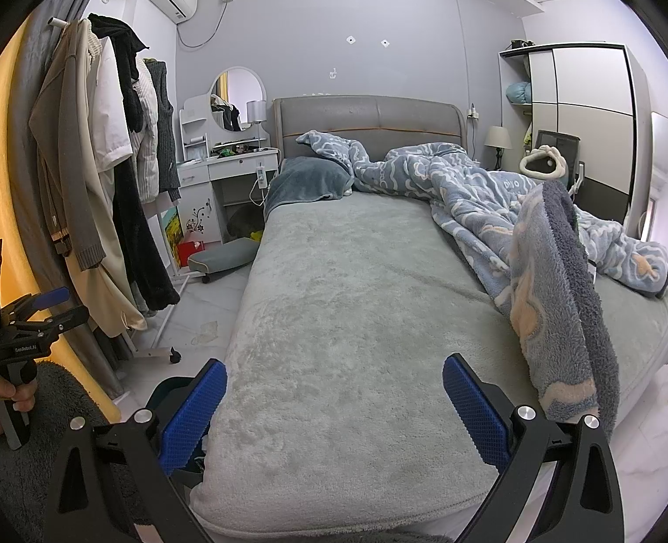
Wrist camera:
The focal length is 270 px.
- How far is the crumpled scrap near (206,331) beyond the grey bed cover near (357,300) as seen from the camera in millimetres?
- 604 millimeters
- Find the depth of the surface at (172,202). Report lengths in millimetres.
- 1151 millimeters
- How far away from the viewer does the blue patterned blanket near (549,265) sit in millimetres?
- 224 millimeters
- Is the surface at (521,345) more remote from the camera than the surface at (417,83)? Reply YES or NO.
- NO
- What is the depth value of the white dressing table near (227,169) in millimetres?
- 1619 millimeters
- Using depth, how far is the grey cushion near (223,257) from the white dressing table near (227,169) in millimetres?
- 612 millimeters
- The grey cushion near (223,257) — depth in millimetres?
- 1510 millimeters
- When you look at this picture and think about how far things are from the camera, which would you say is nearer, the surface at (250,364) or the surface at (487,141)?
- the surface at (250,364)
